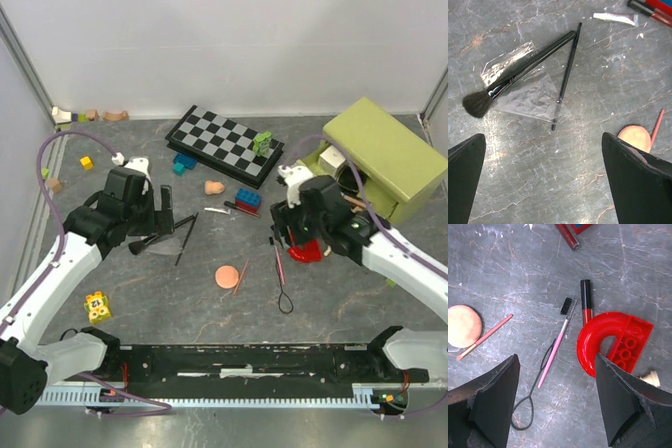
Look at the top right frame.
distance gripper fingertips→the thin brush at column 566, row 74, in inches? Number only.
7
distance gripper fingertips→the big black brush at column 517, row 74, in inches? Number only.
6
